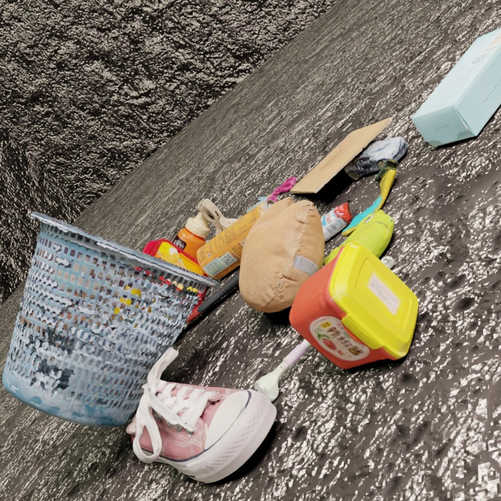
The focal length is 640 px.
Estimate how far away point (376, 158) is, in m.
0.866
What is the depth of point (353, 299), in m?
0.510
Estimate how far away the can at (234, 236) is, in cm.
96.7
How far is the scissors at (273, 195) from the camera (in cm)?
112.8
